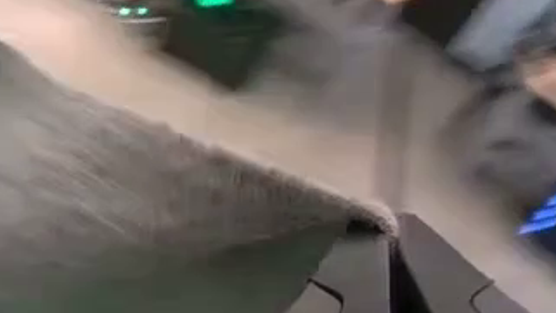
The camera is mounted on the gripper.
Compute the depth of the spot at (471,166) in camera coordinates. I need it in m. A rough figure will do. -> 3.26 m
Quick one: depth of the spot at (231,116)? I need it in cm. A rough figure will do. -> 276 cm
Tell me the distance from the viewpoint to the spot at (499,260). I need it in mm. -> 2929 mm
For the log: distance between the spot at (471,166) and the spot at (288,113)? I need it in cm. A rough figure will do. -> 115 cm
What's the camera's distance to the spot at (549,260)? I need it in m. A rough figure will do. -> 3.11 m
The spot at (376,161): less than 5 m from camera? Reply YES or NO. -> YES
